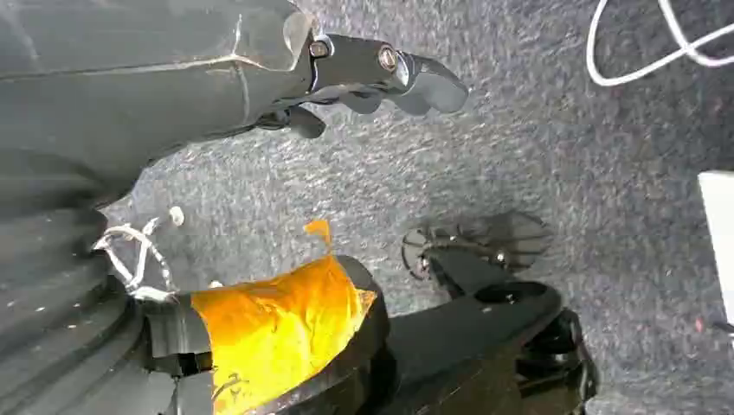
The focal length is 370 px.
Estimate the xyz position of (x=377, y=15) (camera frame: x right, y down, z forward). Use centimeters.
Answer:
(0.8, -34.7, 65.9)

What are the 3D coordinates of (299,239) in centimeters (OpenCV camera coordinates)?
(-16.1, 6.4, 80.6)

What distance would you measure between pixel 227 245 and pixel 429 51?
627 mm

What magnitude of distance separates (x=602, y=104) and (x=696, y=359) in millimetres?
407

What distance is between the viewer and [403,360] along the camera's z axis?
0.591ft

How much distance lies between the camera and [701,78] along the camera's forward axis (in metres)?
0.497

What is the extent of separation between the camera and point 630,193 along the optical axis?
21.57 inches

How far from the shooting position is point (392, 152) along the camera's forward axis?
2.270 feet

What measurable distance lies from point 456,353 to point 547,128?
0.504 metres

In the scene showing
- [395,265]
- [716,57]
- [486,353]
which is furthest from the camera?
[395,265]

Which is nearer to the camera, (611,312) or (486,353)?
(486,353)

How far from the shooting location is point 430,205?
0.676m

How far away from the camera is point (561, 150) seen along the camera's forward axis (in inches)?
22.72

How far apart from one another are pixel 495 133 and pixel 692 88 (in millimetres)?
263

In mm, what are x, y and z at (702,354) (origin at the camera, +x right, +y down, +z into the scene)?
(489, 215, 544)

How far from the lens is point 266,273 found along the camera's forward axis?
856mm

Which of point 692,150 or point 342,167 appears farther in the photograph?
point 342,167

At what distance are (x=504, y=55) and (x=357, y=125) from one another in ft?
0.930

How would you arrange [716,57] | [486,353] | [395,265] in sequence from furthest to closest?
[395,265] > [716,57] > [486,353]

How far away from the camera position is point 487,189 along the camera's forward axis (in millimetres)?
632

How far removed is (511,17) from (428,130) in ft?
0.712

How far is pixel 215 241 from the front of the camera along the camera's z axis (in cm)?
90.3
